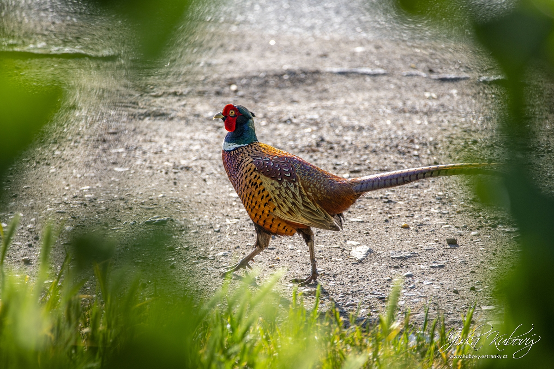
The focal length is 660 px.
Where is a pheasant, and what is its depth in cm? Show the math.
Pixel: (299, 186)
Edge pixels: (229, 177), (488, 172)
Size in the image = √((488 − 229)² + (177 − 172)²) = 259 px
Real size ≈ 74.0 cm
Depth = focal length × real size ÷ size in the image = 660 × 74.0 ÷ 259 = 188.6 cm
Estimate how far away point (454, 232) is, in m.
2.107
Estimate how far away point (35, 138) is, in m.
0.832
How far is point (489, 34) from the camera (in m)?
0.861
